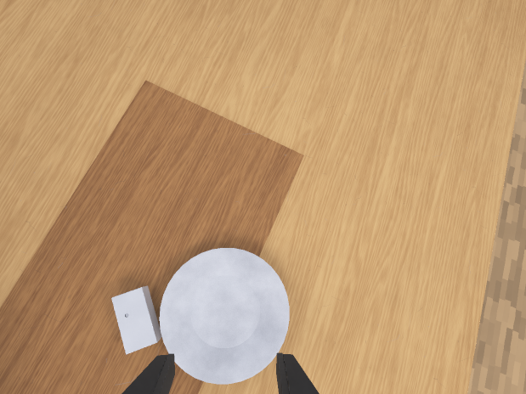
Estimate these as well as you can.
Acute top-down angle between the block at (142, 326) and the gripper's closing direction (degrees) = 71°
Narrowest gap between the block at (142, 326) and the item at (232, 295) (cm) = 0.5 cm
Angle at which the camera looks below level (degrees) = 74°
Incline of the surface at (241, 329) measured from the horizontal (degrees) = 0°
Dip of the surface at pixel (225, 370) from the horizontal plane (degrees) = 31°
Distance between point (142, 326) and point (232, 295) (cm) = 11.0 cm
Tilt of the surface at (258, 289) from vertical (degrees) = 64°
